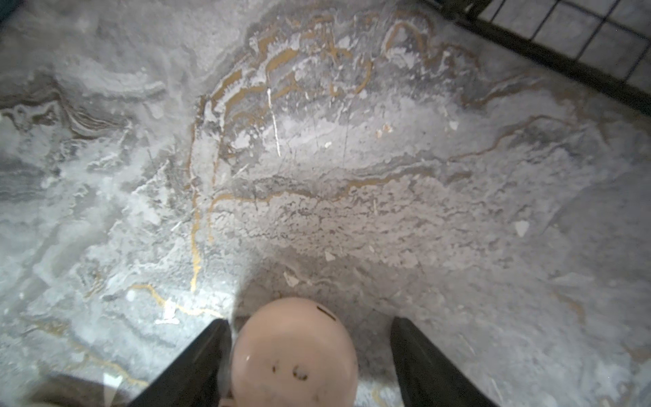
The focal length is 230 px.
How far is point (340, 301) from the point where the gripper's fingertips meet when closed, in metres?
0.016

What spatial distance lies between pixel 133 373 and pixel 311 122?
139mm

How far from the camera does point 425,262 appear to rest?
3.71 inches

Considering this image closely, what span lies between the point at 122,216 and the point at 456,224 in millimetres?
147

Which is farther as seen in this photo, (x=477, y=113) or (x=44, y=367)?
(x=44, y=367)

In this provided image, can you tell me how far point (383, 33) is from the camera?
3.59 inches

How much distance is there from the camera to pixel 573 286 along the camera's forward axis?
9.0cm

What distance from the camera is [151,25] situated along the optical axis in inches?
3.91

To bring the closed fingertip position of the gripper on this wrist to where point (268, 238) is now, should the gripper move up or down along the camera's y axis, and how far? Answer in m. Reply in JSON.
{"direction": "up", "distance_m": 0.035}

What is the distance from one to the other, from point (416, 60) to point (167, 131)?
0.109m

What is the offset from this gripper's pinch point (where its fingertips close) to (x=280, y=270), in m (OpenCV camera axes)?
(-0.015, -0.022, 0.005)

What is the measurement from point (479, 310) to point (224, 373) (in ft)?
0.348

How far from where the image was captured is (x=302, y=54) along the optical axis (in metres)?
0.094

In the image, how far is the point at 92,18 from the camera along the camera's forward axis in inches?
4.00

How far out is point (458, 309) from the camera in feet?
0.309

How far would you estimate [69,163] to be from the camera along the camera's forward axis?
0.107 m

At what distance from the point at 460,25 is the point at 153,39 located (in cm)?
12.8

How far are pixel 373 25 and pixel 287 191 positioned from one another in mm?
72

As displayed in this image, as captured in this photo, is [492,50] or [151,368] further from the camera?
[151,368]

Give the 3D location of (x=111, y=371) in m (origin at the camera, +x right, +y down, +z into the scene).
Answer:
(-0.098, 0.078, 0.111)

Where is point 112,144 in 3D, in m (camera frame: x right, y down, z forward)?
(-0.092, -0.024, 0.104)

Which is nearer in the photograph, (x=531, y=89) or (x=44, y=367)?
(x=531, y=89)

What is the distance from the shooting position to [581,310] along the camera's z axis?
0.296 feet

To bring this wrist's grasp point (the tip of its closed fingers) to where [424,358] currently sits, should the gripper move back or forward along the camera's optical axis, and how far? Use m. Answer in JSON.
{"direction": "back", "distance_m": 0.024}

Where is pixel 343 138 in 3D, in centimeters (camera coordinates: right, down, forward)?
(1.3, -2.4, 9.5)
